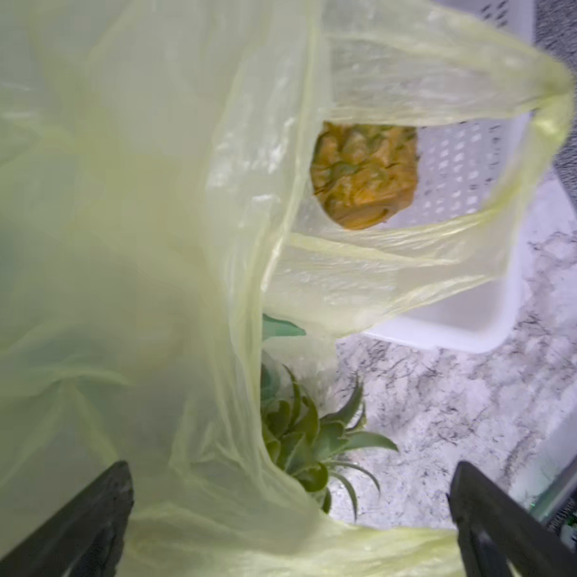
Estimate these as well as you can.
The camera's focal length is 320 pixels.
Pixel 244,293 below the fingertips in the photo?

no

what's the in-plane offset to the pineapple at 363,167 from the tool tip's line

right 2.0 inches; up 2.5 inches

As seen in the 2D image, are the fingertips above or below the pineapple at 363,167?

below

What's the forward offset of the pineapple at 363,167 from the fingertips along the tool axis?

6.2 inches

